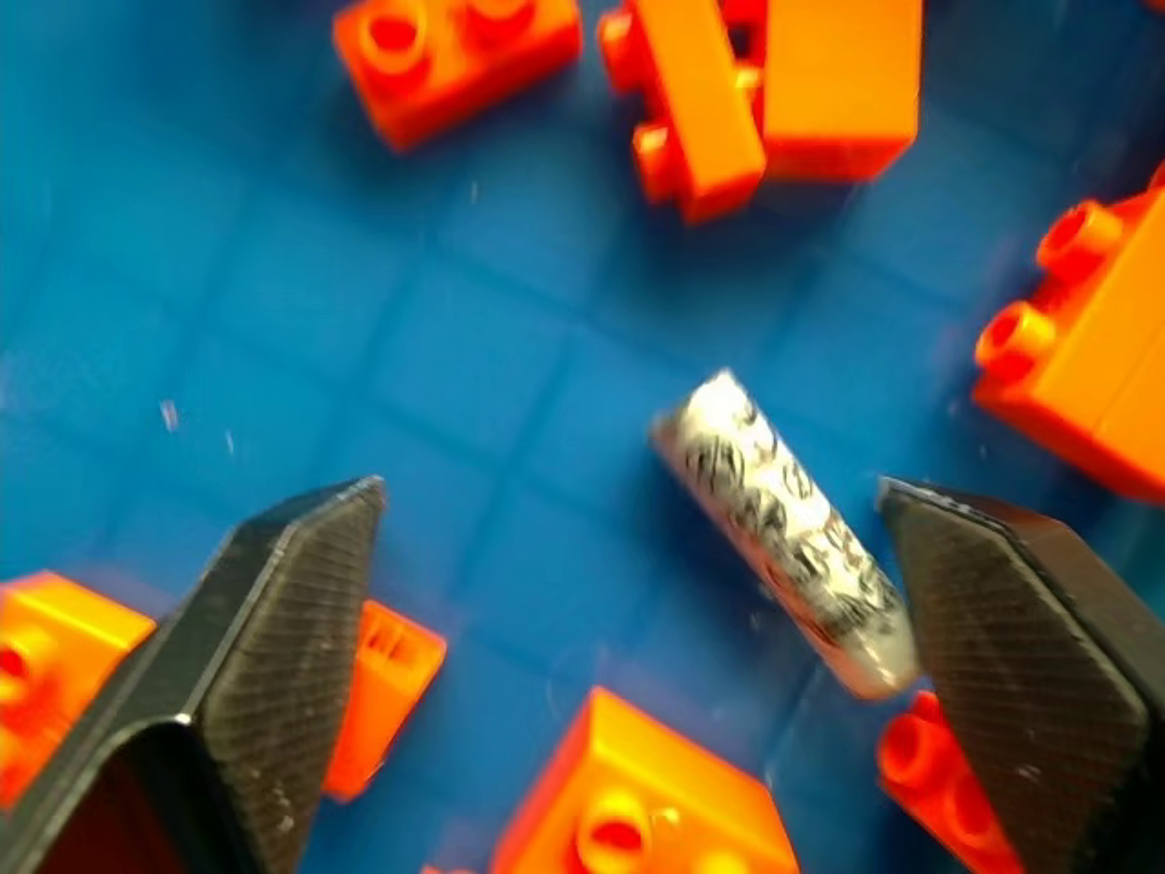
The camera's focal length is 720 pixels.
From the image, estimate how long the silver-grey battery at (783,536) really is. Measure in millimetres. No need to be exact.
It measures roughly 48 millimeters.
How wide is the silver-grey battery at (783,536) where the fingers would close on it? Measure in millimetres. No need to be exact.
14 millimeters, roughly.
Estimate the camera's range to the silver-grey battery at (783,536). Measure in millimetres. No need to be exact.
Roughly 95 millimeters.
